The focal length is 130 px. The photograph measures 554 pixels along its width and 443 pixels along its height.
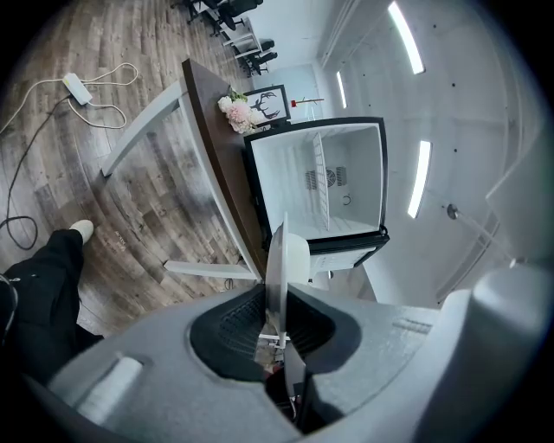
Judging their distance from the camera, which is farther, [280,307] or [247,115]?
[247,115]

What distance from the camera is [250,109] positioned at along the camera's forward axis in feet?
1.05

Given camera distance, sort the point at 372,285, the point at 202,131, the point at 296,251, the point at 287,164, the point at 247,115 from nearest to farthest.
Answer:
the point at 296,251 < the point at 202,131 < the point at 247,115 < the point at 287,164 < the point at 372,285

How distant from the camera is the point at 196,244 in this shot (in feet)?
3.55

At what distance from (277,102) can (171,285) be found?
127.2cm

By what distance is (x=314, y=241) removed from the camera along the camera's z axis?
49.2cm

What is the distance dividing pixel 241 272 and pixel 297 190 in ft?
1.58

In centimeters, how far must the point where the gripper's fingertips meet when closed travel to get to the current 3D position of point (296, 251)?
3.5

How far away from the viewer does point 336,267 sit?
71.6cm

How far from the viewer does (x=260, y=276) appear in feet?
1.78

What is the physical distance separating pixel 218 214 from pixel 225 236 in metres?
0.29

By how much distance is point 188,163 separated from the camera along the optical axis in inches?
40.64

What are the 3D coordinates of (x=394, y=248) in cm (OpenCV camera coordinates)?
(264.4, 62.8, 227.9)

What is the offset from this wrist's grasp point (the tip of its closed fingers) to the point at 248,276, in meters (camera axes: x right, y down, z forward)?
(-0.132, 0.212, 0.475)

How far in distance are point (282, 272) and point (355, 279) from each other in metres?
4.35

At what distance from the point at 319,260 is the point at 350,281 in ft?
13.20

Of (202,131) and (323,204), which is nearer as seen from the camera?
(202,131)

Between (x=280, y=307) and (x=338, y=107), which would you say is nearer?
(x=280, y=307)

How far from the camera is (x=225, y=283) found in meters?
1.40

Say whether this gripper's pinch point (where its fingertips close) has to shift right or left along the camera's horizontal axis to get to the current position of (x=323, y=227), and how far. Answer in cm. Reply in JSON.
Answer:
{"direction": "right", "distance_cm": 19.6}

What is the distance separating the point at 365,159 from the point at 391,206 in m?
3.46

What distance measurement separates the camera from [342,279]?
3.95 m

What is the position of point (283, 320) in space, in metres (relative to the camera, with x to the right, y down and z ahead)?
(0.007, 0.077, 0.086)

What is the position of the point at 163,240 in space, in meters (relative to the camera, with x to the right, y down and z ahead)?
(-0.791, 0.139, 0.756)

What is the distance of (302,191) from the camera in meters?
0.63

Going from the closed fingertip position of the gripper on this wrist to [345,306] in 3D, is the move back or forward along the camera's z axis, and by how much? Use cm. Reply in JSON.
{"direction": "back", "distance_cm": 4.8}

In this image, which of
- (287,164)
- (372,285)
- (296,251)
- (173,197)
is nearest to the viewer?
(296,251)
